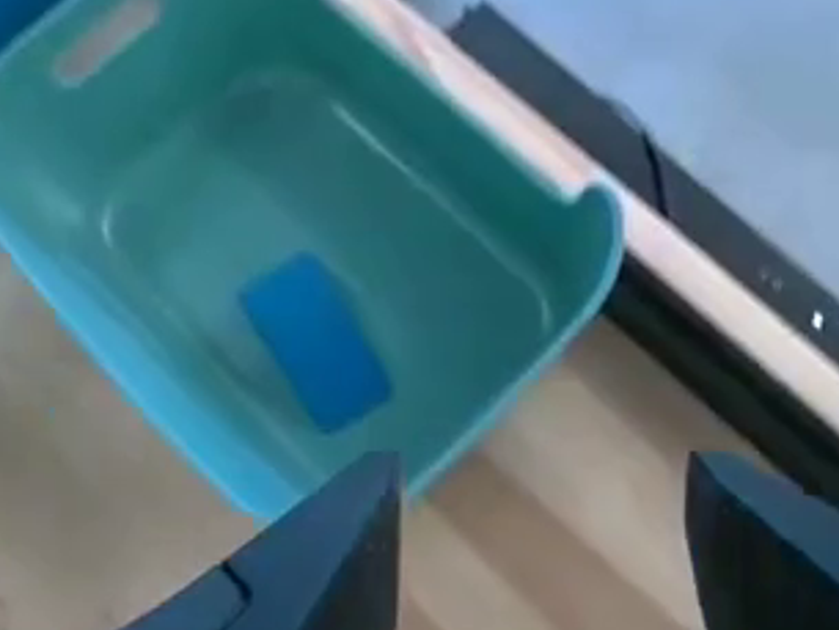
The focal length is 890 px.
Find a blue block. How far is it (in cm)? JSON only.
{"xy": [314, 342], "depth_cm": 33.9}
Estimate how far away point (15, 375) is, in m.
0.354
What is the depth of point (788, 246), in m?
1.277
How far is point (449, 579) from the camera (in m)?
0.321
